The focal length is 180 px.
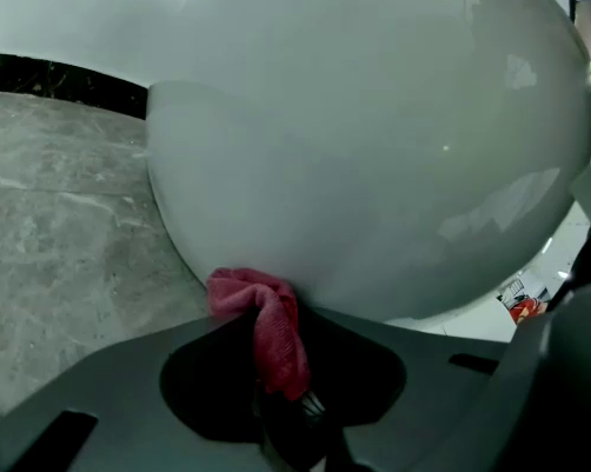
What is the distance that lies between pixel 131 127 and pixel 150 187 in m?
0.278

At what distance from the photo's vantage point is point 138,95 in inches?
12.07

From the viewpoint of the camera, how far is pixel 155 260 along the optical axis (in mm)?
185

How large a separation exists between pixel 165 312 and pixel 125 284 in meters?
0.054

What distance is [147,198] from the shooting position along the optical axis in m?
0.230

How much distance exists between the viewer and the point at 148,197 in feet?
0.764

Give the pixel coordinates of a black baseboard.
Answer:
(37, 79)

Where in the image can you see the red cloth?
[260,316]

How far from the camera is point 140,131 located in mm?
329

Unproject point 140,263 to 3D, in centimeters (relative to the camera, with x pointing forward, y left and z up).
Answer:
(16.8, 18.3, -3.6)

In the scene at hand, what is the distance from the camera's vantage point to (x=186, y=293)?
0.620 ft

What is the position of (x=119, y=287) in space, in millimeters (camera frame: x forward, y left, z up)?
(135, 183, -59)

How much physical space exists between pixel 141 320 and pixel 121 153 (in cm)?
33.3

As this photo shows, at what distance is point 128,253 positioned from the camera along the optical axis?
162mm

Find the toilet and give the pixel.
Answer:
[379, 119]

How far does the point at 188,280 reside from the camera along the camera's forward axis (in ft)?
0.659

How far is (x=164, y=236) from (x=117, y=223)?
0.068 m
